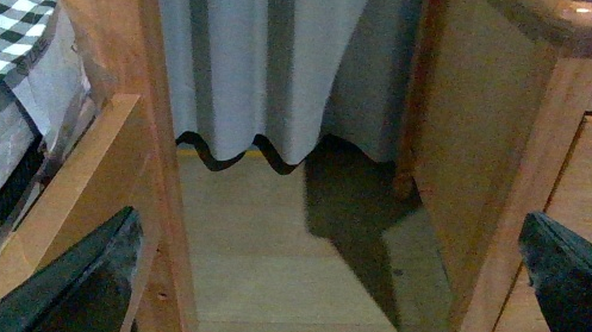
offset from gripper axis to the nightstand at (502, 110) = 19 centimeters to the right, 14 centimeters down.
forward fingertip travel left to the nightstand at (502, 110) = 31 centimeters.
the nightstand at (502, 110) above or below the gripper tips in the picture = Above.
